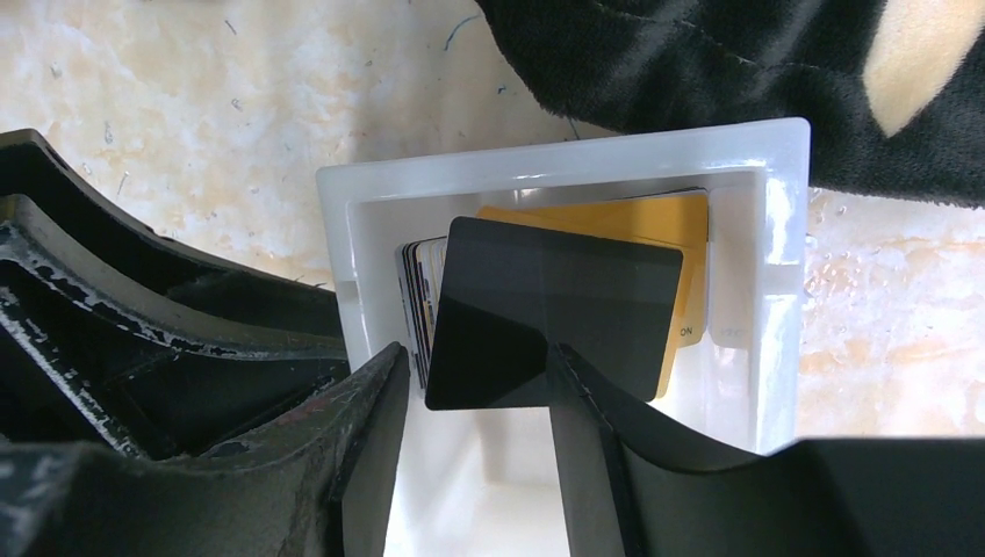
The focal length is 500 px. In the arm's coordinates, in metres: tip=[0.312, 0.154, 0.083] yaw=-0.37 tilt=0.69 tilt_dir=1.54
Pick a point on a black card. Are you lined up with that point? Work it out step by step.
Black card: pixel (541, 287)
Spot straight below the gripper: (479, 351)
Error right in the picture ~ 0.017 m
Error up in the picture ~ 0.020 m
Picture right, in the arm's axes = (cos(yaw), sin(yaw)) = (cos(-0.37), sin(-0.37)) = (0.932, -0.362)
Picture up, in the arm's axes = (-sin(yaw), cos(yaw)) = (0.362, 0.932)
Move = error right * picture right + error up * picture up = 0.017 * (0.932, -0.362) + 0.020 * (0.362, 0.932) = (0.023, 0.012) m
Goal = tip + move = (0.312, 0.154) + (0.023, 0.012) = (0.335, 0.166) m
Length of the move = sqrt(0.023**2 + 0.012**2) = 0.026 m
Lined up (within 0.02 m)? 0.026 >= 0.02, so no
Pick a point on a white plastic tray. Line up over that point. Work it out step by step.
White plastic tray: pixel (476, 493)
Spot straight below the gripper: (479, 351)
Error right in the picture ~ -0.023 m
Error up in the picture ~ -0.103 m
Picture right, in the arm's axes = (cos(yaw), sin(yaw)) = (cos(-0.37), sin(-0.37)) = (0.932, -0.362)
Picture up, in the arm's axes = (-sin(yaw), cos(yaw)) = (0.362, 0.932)
Move = error right * picture right + error up * picture up = -0.023 * (0.932, -0.362) + (-0.103) * (0.362, 0.932) = (-0.059, -0.088) m
Goal = tip + move = (0.312, 0.154) + (-0.059, -0.088) = (0.253, 0.066) m
Length of the move = sqrt((-0.059)**2 + (-0.088)**2) = 0.106 m
Lined up before the move (within 0.02 m)? 0.106 >= 0.02, so no
